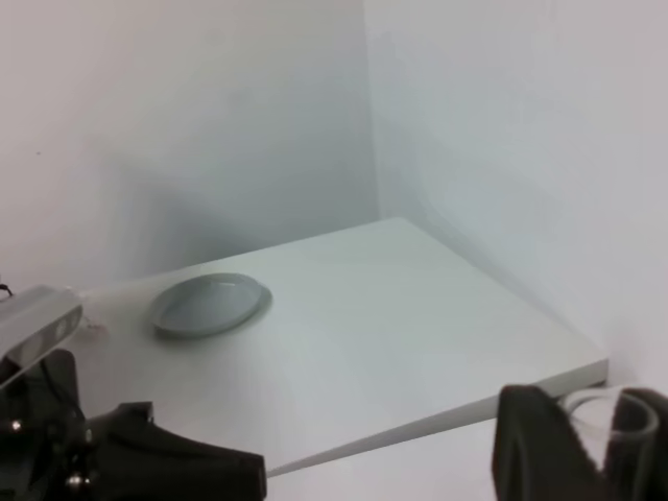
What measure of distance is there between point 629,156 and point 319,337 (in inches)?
16.37

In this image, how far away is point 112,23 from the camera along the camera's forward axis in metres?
1.012

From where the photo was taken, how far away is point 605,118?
0.645 m

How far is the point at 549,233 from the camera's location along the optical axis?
2.570 ft

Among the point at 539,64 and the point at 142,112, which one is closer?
the point at 539,64

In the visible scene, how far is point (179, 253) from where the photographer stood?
3.976 ft

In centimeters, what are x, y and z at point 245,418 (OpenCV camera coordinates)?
(-8.6, 16.7, 71.2)

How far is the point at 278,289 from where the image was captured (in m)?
0.949

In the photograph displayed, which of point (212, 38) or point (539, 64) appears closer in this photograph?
point (539, 64)

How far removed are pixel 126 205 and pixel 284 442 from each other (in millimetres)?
641

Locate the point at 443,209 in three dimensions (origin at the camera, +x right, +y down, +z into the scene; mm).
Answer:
(194, -96, 1022)

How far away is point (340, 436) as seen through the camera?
668 mm

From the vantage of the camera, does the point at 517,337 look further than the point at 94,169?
No

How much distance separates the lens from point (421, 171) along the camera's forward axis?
105.9cm

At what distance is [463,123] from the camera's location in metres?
0.901

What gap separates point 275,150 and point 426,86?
1.071 feet

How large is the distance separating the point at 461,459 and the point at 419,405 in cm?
8.8

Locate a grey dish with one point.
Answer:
(210,302)
